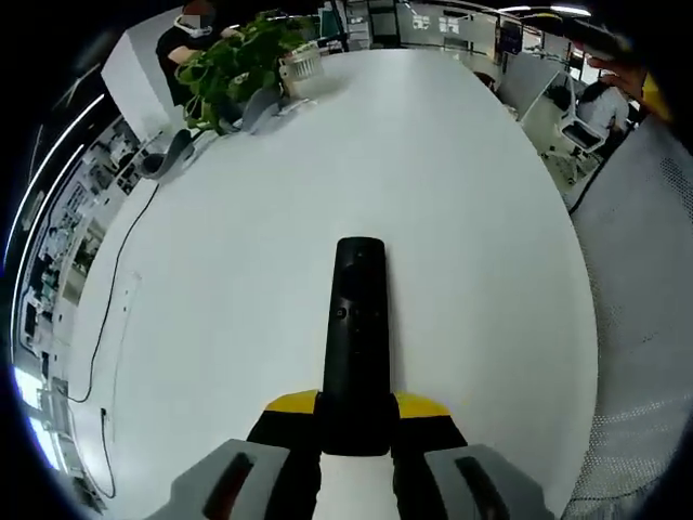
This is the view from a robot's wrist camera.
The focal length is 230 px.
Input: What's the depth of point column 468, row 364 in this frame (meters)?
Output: 0.136 meters
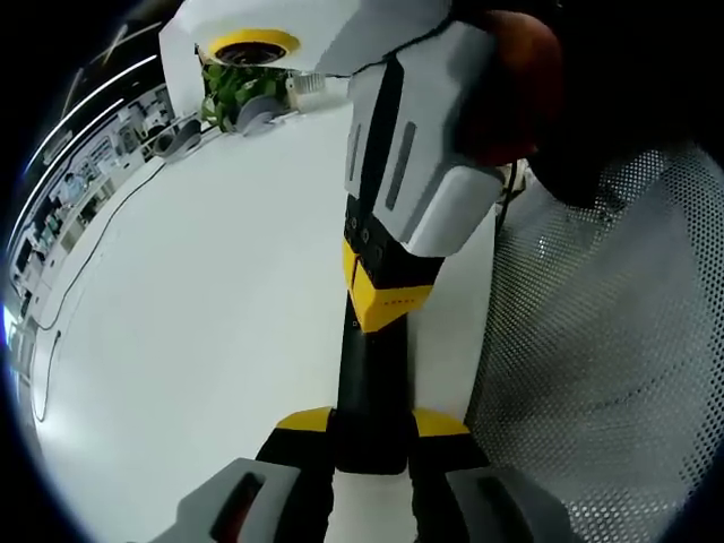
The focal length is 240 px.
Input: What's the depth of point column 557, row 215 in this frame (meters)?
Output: 0.138 meters
